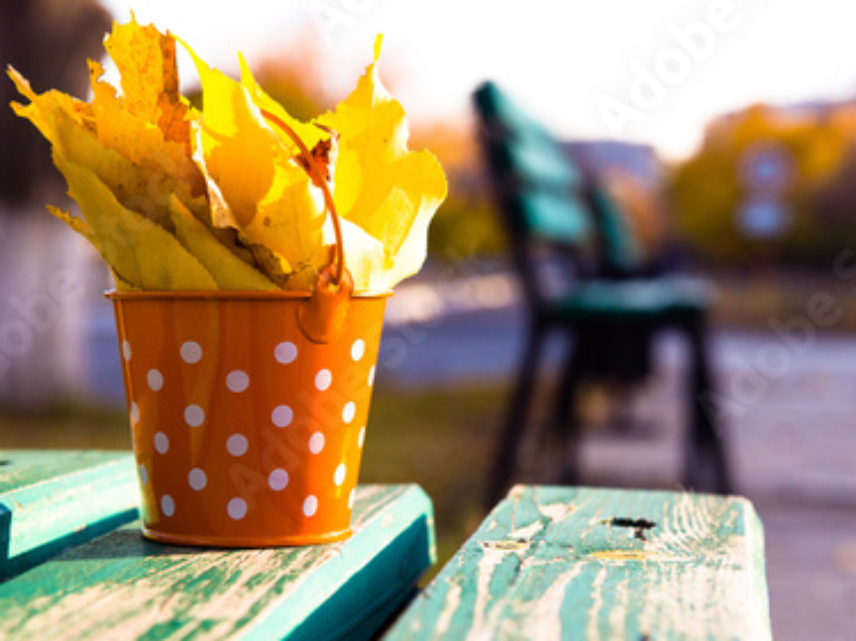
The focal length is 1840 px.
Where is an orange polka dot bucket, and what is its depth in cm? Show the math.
Location: (247, 411)
Endpoints: (233, 546), (261, 293)
Span in the image = √((261 - 233)² + (546 - 293)²) = 255 px
Real span ≈ 9.6 cm
Distance = focal length × real span / span in the image = 1840 × 9.6 / 255 = 69.3 cm
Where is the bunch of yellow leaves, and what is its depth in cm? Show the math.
Location: (233, 176)
Endpoints: (14, 108), (430, 217)
Span in the image = √((430 - 14)² + (217 - 108)²) = 430 px
Real span ≈ 16.0 cm
Distance = focal length × real span / span in the image = 1840 × 16.0 / 430 = 68.5 cm
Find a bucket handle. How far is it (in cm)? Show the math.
Location: (334, 274)
Endpoints: (284, 122), (334, 338)
Span in the image = √((334 - 284)² + (338 - 122)²) = 222 px
Real span ≈ 8.3 cm
Distance = focal length × real span / span in the image = 1840 × 8.3 / 222 = 68.8 cm
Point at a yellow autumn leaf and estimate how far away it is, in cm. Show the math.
Location: (384, 179)
Endpoints: (377, 39), (402, 279)
Span in the image = √((402 - 377)² + (279 - 39)²) = 241 px
Real span ≈ 9.4 cm
Distance = focal length × real span / span in the image = 1840 × 9.4 / 241 = 71.8 cm
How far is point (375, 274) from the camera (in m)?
0.71
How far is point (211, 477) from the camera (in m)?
0.69
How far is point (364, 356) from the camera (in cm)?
71.7
